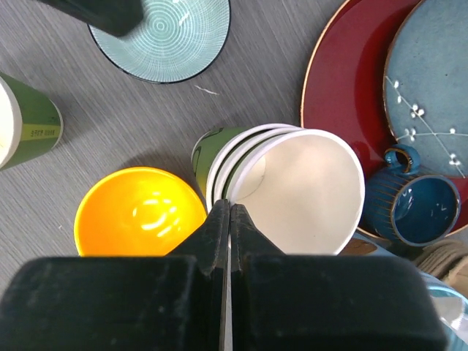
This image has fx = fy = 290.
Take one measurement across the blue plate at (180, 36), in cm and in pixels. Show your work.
True size ≈ 9.9 cm
Edge pixels: (96, 41), (224, 41)
Apparent size = 224 - 96 = 128 px
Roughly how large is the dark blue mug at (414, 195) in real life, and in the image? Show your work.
True size ≈ 7.8 cm
Edge pixels: (388, 238), (430, 172)
Apparent size = sqrt((430 - 388)^2 + (238 - 172)^2) = 78 px
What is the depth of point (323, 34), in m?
0.279
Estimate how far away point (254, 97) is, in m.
0.301
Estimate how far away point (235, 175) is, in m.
0.144
